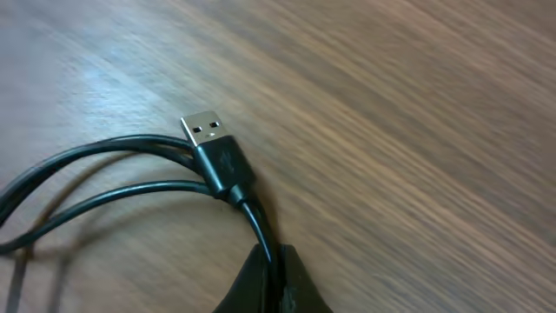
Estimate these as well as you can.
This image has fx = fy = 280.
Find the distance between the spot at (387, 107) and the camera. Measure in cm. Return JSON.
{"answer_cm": 12.3}
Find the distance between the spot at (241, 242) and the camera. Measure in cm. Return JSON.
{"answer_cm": 10.3}
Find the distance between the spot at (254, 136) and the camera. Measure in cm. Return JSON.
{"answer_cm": 11.4}
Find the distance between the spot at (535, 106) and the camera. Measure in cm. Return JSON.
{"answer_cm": 13.0}
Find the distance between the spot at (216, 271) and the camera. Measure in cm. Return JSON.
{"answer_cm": 10.0}
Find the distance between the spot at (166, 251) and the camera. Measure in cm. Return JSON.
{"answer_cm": 10.0}
